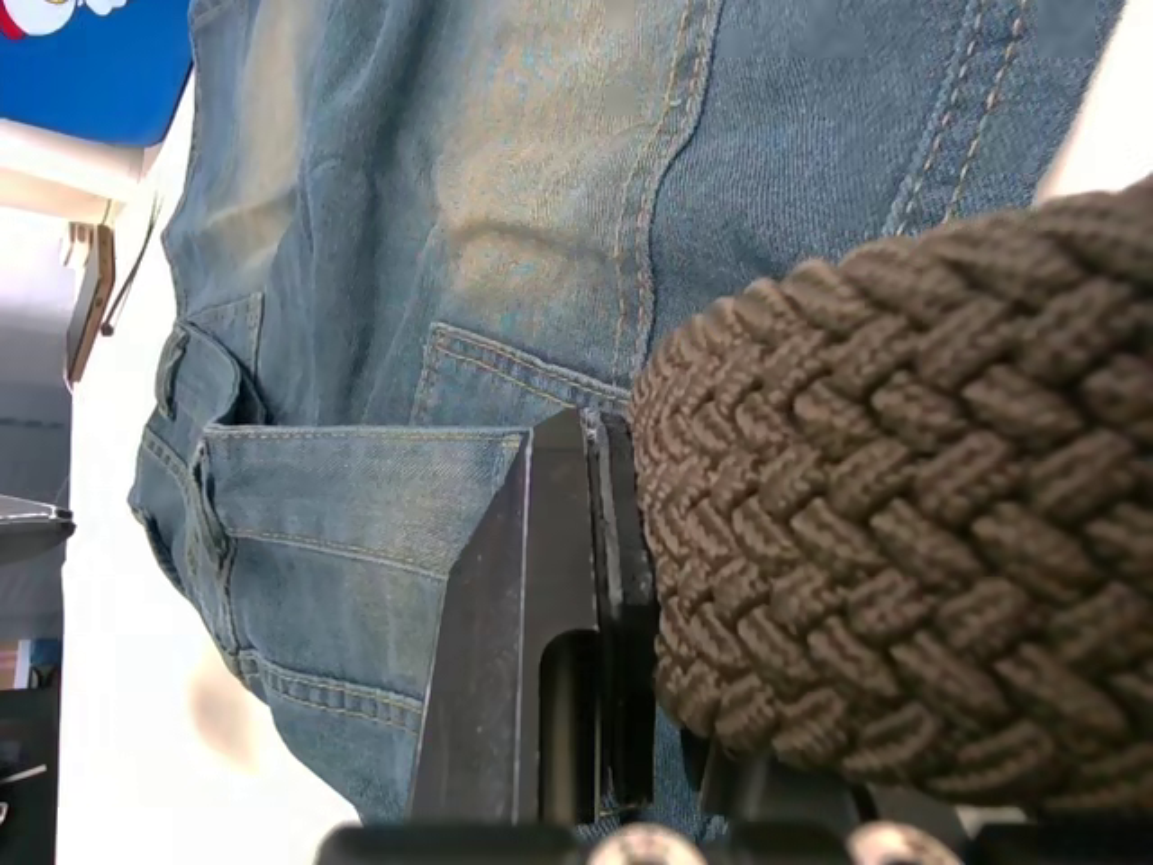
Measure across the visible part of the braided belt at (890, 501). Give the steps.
Actual size ≈ 4.4 cm
Opposite edges: (890, 238), (890, 783)
Size in pixels = 783 − 238 = 545 px
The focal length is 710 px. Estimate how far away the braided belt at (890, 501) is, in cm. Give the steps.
Depth = focal length × actual size ÷ size in pixels = 710 × 4.4 ÷ 545 = 5.7 cm
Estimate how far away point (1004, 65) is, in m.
0.116
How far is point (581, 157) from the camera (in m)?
0.190
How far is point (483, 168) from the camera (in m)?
0.216
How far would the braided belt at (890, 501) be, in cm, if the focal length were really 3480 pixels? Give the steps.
Depth = focal length × actual size ÷ size in pixels = 3480 × 4.4 ÷ 545 = 28.1 cm
